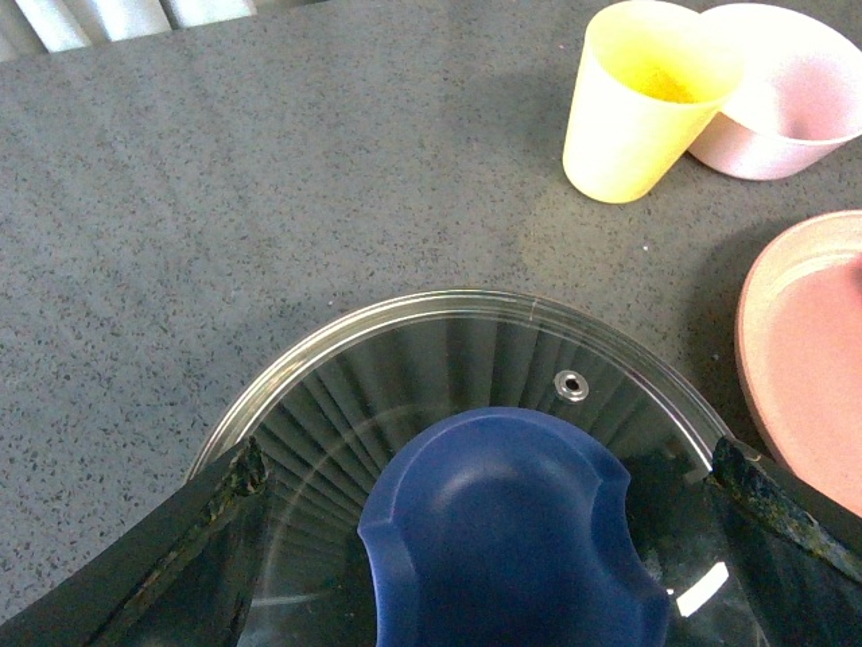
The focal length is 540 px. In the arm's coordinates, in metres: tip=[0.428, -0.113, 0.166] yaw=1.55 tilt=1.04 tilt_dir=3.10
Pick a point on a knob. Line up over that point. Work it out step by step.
Knob: at (512, 539)
Going straight down, the gripper lands at: (472, 455)
Gap right in the picture ≈ 0.007 m
Gap up in the picture ≈ -0.015 m
Picture right, in the arm's axes = (cos(yaw), sin(yaw)) = (cos(1.55), sin(1.55)) = (0.021, 1.000)
Picture up, in the arm's axes = (-sin(yaw), cos(yaw)) = (-1.000, 0.021)
Move = gap right × picture right + gap up × picture up = 0.007 × (0.021, 1.000) + (-0.015) × (-1.000, 0.021) = (0.015, 0.007) m
Goal = tip + move = (0.428, -0.113) + (0.015, 0.007) = (0.443, -0.106) m
Length of the move = √(0.015² + 0.007²) = 0.017 m
Lined up to begin with (within 0.02 m)? 0.017 < 0.02, so yes
